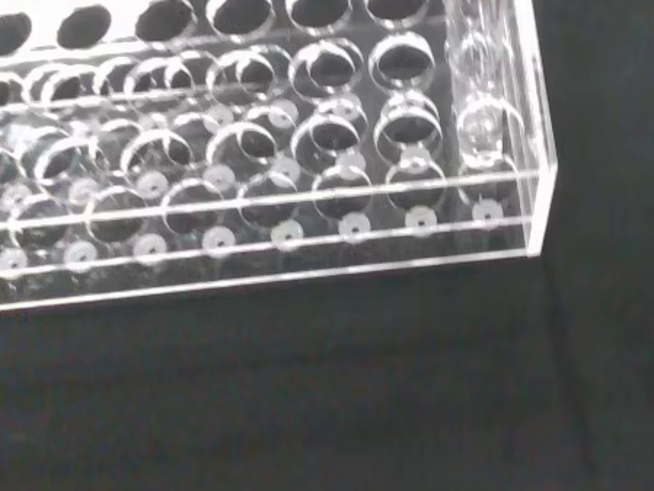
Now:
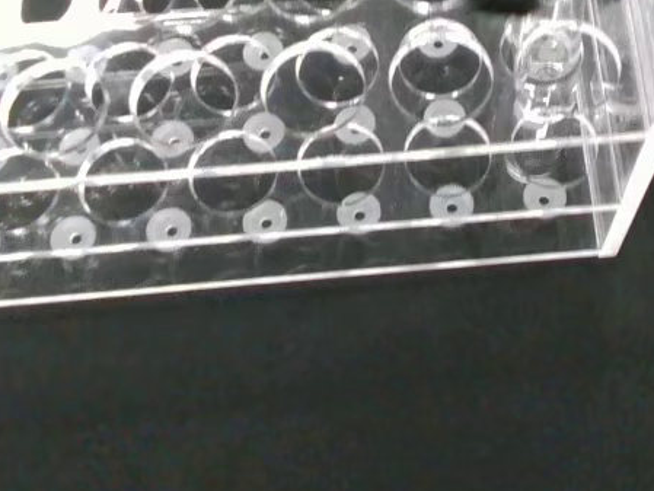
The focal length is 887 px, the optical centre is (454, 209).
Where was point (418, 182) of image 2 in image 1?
[396, 205]
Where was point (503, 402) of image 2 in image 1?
[457, 360]
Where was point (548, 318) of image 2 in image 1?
[490, 300]
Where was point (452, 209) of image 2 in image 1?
[421, 223]
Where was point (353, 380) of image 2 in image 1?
[351, 346]
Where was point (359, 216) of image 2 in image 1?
[354, 229]
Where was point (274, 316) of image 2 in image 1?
[294, 302]
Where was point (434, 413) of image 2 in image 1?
[408, 367]
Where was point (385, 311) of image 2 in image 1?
[373, 296]
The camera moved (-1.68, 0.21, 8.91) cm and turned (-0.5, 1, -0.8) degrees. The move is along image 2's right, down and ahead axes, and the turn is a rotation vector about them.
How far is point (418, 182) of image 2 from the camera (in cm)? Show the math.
Same point in image 1: (396, 205)
Lens distortion: small
Corrected for the turn = (396, 205) rotated by (0.5, -1, 0.8) degrees = (381, 196)
Disparity in x = 381 − 418 = -37 px
Pixels from centre = 381 − 454 = -73 px
Depth = (focal length × move right − pixels from centre × move ahead) ÷ disparity = (887 × (-1.68) − (-73) × 8.91) ÷ (-37) = (-1490.16 − (-650.43)) ÷ (-37) = -839.73 ÷ (-37) = 22.7 cm
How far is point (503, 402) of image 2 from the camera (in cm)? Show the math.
Same point in image 1: (457, 360)
Lens distortion: small
Corrected for the turn = (457, 360) rotated by (0.5, -1, 0.8) degrees = (439, 352)
Disparity in x = 439 − 503 = -64 px
Pixels from centre = 439 − 454 = -15 px
Depth = (focal length × move right − pixels from centre × move ahead) ÷ disparity = (887 × (-1.68) − (-15) × 8.91) ÷ (-64) = (-1490.16 − (-133.65)) ÷ (-64) = -1356.51 ÷ (-64) = 21.2 cm
